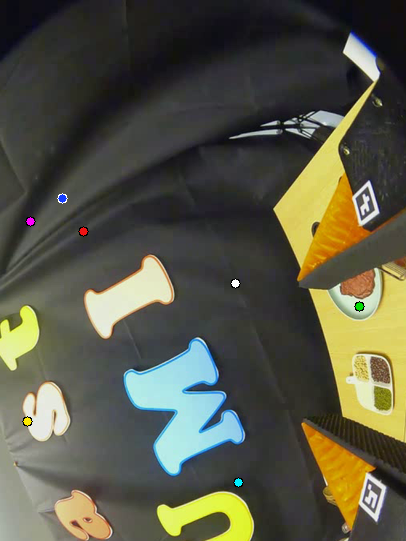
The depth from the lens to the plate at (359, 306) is 47.9 cm.
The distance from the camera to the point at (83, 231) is 75.3 cm.
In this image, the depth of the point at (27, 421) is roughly 59.1 cm.
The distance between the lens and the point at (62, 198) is 66.3 cm.
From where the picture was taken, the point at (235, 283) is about 77.1 cm away.
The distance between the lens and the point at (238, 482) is 55.6 cm.
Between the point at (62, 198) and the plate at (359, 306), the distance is 93.9 cm.
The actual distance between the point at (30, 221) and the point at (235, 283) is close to 77.7 cm.
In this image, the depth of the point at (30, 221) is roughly 65.4 cm.
